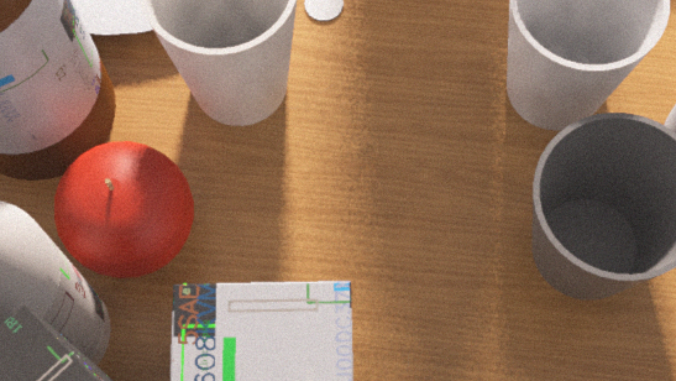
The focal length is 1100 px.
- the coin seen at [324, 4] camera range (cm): 66.3
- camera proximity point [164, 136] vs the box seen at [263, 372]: box seen at [263, 372]
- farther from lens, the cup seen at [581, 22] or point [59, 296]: cup seen at [581, 22]
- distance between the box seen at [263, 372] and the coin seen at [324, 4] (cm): 27.9
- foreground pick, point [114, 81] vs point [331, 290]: point [331, 290]
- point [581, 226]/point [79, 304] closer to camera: point [79, 304]
